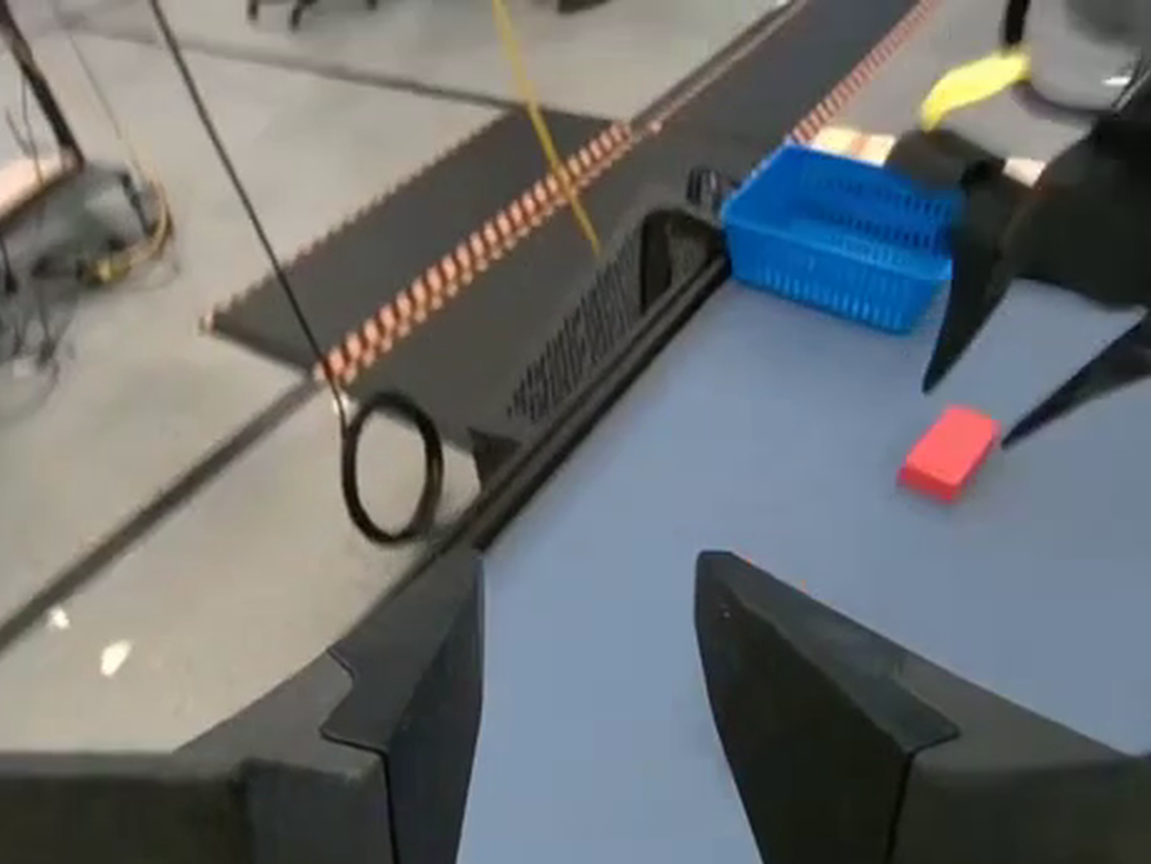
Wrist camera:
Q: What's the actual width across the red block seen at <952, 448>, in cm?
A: 3.1 centimetres
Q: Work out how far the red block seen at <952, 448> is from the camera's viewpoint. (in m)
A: 0.441 metres
